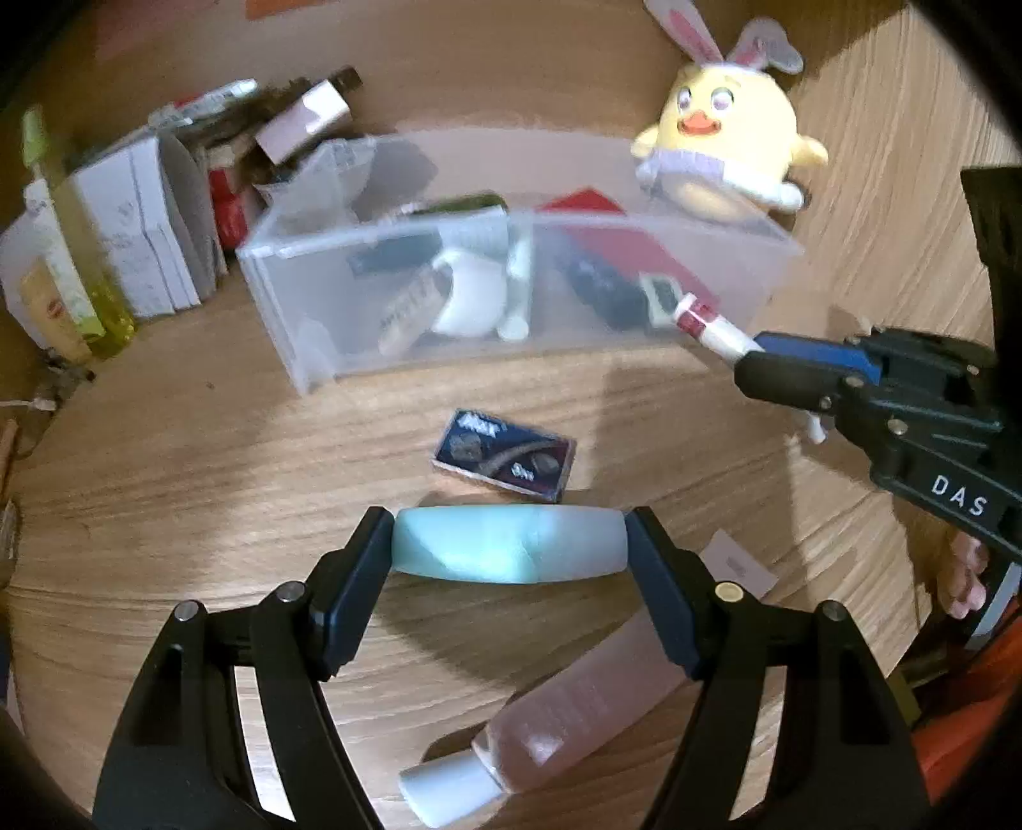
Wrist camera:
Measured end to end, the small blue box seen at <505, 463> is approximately 50 mm.
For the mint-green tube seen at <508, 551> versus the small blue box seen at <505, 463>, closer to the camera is the mint-green tube.
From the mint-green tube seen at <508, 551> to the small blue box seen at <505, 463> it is 41 mm.
